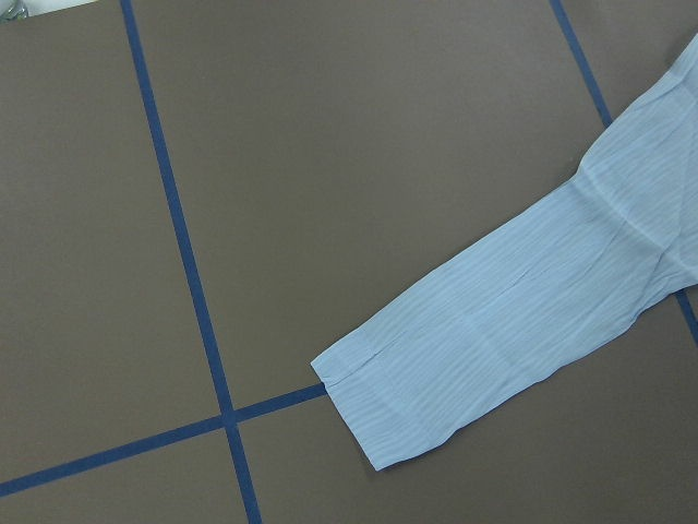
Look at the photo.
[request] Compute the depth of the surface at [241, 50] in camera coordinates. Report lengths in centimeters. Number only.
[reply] 46.4
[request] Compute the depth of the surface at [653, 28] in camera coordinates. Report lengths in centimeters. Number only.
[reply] 49.3
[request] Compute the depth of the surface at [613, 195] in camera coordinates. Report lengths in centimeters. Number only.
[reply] 45.2
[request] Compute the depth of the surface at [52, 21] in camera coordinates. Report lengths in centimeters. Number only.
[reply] 46.1
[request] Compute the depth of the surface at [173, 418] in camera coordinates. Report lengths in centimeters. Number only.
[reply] 39.5
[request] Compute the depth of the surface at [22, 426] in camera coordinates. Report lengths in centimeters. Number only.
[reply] 38.8
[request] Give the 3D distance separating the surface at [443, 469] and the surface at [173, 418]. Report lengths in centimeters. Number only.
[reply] 21.4
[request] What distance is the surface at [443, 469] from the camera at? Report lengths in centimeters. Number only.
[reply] 39.8
